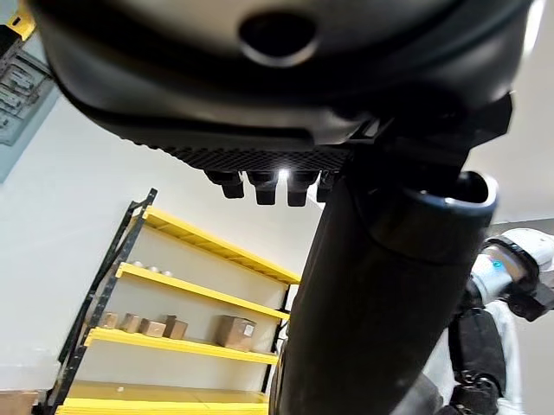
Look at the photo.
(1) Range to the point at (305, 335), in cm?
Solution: Roughly 9.5 cm.
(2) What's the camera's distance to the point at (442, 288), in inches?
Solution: Roughly 3.0 in.
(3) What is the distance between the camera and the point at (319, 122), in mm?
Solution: Roughly 61 mm.
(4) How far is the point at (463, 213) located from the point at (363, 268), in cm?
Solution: Roughly 3.0 cm.
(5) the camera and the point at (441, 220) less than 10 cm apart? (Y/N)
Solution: Y.
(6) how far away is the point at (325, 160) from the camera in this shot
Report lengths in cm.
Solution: Roughly 8.3 cm.
